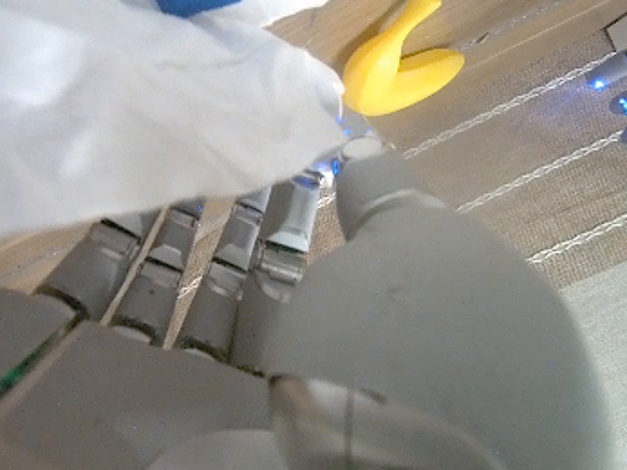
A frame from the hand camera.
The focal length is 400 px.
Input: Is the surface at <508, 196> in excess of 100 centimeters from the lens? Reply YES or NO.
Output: NO
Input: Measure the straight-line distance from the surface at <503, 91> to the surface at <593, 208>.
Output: 19.9 centimeters or so.
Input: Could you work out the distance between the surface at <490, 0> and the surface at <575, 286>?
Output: Approximately 46.2 centimeters.
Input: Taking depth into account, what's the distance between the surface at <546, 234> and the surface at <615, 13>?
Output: Just about 28.3 centimeters.
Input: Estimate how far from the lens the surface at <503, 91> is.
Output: The depth is 68.5 centimeters.
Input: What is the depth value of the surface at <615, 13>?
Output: Estimated at 65.4 centimeters.
